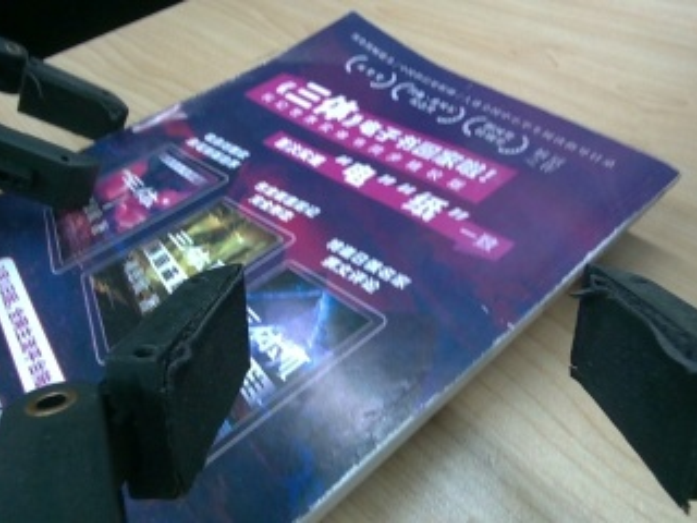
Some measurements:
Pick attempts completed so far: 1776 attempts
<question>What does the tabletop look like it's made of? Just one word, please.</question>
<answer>Wood</answer>
<question>Is the spot at <179, 184> farther from the camera than the top magazine at <345, 219>? Return a boolean.</question>
<answer>True</answer>
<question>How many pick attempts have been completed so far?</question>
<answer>So far, 1776 pick attempts have been completed.</answer>
<question>Which one is less deep in the scene, the spot at <519, 408> or the spot at <661, 103>?</question>
<answer>The spot at <519, 408></answer>
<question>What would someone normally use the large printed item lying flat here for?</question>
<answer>Reading</answer>
<question>The spot at <271, 454> is how far from the camera?</question>
<answer>Approx. 11.4 cm</answer>
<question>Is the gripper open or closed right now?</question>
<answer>The gripper is open.</answer>
